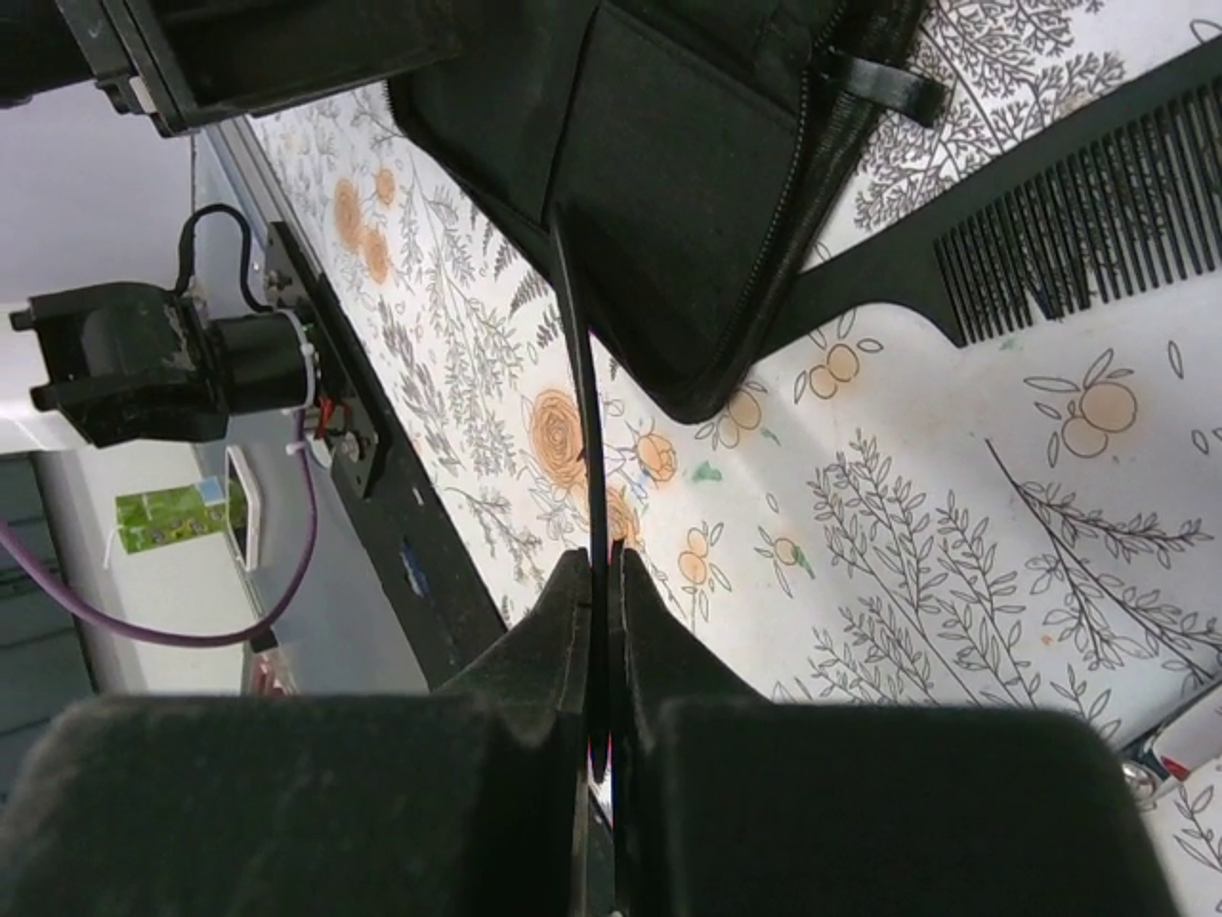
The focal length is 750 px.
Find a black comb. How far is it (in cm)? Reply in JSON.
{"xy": [1100, 211], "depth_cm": 13.8}
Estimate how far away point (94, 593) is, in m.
2.12
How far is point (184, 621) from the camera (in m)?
2.17
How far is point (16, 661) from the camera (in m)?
2.01
